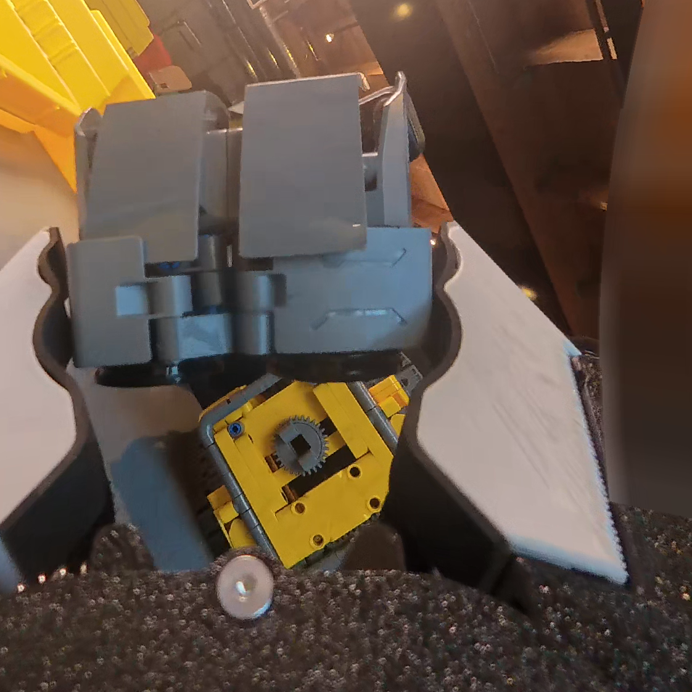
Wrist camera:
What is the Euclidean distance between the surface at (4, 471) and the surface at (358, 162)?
I'd say 8.0 centimeters.

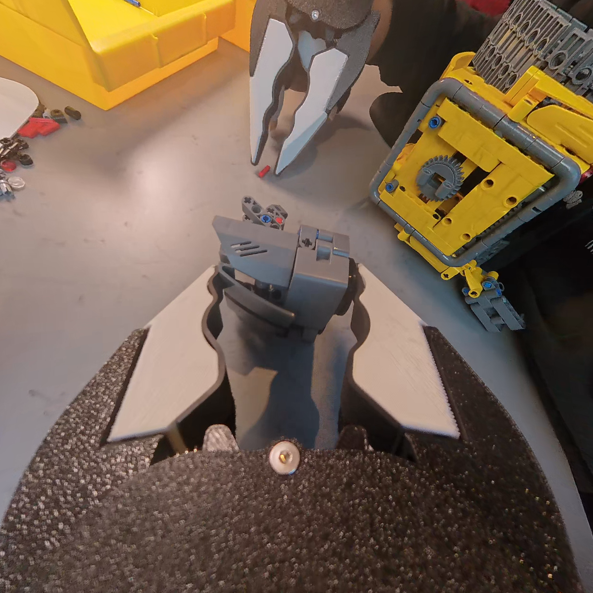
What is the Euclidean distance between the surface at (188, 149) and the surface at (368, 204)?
I'd say 18.1 centimeters.

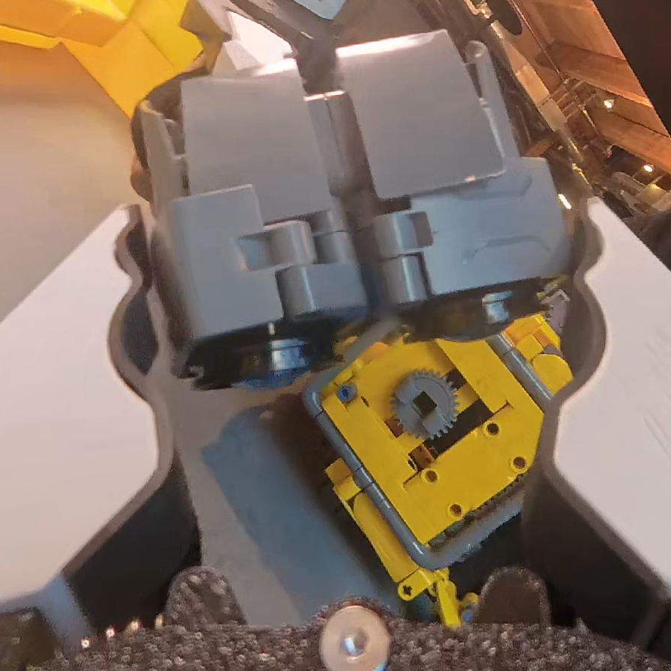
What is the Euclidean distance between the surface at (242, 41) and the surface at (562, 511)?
I'd say 17.2 centimeters.

